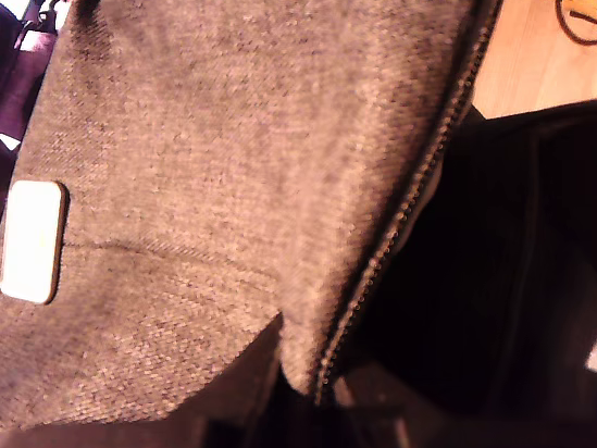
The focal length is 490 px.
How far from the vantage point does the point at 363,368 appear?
9.7 centimetres

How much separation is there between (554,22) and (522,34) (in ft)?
0.09

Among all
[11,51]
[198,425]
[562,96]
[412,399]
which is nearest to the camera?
[198,425]

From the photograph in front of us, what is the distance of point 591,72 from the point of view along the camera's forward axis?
337mm

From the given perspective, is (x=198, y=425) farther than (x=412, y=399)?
No

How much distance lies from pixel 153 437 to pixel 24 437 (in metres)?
0.01

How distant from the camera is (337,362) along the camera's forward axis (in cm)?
9.8

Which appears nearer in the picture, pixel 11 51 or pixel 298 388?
pixel 298 388

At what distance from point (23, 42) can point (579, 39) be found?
484 mm

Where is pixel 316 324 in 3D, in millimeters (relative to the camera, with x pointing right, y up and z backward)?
(3, -19, -93)

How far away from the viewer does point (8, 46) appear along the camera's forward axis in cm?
46.8

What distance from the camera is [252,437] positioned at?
0.08 m

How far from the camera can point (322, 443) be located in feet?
0.32

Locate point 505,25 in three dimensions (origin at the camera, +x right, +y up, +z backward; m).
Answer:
(0.174, 0.168, -0.421)

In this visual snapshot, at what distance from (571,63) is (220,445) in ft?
1.25

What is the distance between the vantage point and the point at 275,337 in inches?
4.32

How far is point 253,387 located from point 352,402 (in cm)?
1.8

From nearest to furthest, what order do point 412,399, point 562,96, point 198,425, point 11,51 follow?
point 198,425
point 412,399
point 562,96
point 11,51

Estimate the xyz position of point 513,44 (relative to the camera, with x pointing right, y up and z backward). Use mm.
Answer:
(175, 146, -404)

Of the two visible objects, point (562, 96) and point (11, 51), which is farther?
point (11, 51)

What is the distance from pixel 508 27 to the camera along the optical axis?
41.7cm

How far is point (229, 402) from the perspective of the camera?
8.5cm

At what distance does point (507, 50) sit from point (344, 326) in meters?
0.39
